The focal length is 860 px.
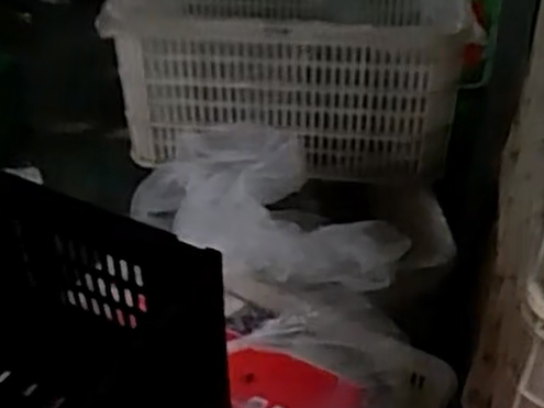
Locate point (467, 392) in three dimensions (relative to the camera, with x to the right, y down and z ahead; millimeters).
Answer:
(262, 251, 1141)

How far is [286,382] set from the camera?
1.30 m

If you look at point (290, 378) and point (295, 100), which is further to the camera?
point (295, 100)

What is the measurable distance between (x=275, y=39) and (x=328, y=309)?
47.4 cm

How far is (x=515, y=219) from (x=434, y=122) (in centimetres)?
35.4

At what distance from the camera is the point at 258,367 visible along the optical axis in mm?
1313

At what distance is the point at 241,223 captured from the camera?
1478mm

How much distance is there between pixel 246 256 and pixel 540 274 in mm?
682

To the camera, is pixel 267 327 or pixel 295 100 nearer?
pixel 267 327

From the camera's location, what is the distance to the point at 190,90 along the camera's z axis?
1589 millimetres

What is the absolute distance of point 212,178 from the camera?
1.55 meters

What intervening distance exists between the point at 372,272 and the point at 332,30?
0.42 m

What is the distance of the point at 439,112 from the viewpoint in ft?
5.27

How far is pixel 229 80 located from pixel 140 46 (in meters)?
0.17

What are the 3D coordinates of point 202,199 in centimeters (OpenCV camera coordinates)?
(-12.4, -0.8, 153.9)

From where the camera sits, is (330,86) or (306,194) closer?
(330,86)

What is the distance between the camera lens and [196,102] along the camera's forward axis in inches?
63.37

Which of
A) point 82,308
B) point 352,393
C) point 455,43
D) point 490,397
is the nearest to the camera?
point 82,308

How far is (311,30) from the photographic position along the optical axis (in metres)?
1.49

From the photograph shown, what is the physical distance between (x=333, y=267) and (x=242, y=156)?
294 mm

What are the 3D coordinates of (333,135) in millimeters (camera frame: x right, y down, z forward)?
(117, -129, 1632)

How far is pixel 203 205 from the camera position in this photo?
5.034 feet

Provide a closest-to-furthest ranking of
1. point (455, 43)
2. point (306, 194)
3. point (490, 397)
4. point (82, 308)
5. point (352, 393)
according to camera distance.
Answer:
point (82, 308) < point (490, 397) < point (352, 393) < point (455, 43) < point (306, 194)
